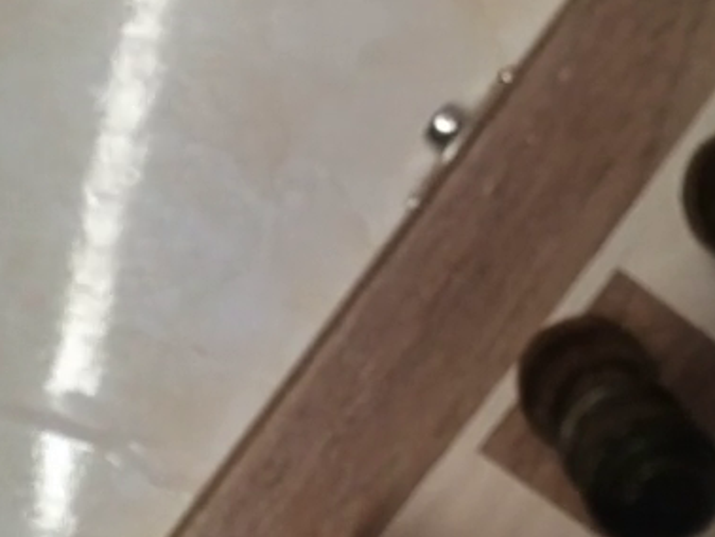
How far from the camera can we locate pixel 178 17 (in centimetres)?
14.9

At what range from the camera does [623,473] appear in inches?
3.16

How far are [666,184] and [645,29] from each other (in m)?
0.021

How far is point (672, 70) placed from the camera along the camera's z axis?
12.2cm

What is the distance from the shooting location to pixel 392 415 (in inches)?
5.04

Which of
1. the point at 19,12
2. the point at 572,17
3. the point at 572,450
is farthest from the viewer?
the point at 19,12

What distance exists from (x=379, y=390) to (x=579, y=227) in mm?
34

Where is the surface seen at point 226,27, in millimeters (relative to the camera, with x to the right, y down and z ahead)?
(-21, -38, 149)

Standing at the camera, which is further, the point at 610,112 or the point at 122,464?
the point at 122,464

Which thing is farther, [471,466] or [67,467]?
[67,467]

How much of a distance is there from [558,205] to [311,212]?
0.043 metres

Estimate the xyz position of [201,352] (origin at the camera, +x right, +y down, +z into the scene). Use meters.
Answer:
(-0.025, 0.014, 0.154)

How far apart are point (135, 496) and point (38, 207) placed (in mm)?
51

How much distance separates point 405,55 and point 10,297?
0.076 m

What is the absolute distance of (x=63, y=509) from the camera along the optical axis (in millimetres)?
158

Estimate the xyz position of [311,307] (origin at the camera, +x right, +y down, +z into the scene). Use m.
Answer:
(-0.007, 0.006, 0.152)

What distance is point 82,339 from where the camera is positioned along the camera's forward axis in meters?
0.155

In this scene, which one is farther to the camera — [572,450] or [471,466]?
[471,466]

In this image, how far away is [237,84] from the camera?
150 mm

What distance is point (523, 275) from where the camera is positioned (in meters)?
0.125

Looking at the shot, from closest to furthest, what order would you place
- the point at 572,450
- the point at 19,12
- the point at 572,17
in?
the point at 572,450 < the point at 572,17 < the point at 19,12

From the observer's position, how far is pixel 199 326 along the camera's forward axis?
0.153 meters

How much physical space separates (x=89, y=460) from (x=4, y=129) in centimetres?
5.7
